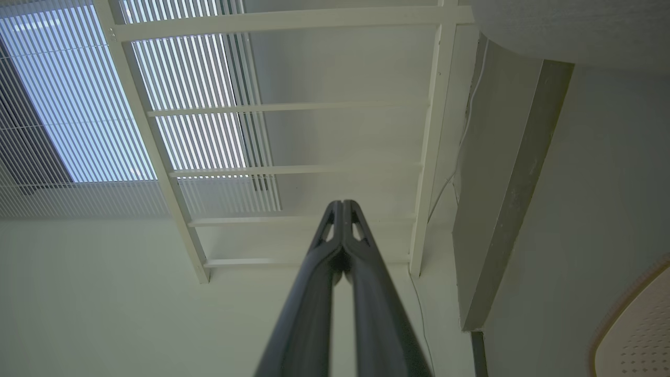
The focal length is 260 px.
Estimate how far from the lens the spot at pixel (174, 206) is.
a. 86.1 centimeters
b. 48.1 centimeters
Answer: a.
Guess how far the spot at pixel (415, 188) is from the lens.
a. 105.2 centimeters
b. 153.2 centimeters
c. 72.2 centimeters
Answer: a.
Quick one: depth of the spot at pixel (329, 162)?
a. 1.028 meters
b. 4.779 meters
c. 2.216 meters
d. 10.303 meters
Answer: a.
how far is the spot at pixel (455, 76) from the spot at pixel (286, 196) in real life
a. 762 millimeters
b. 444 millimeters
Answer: a.
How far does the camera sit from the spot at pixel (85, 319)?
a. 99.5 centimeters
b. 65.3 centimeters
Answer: a.
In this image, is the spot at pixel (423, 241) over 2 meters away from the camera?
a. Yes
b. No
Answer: b.
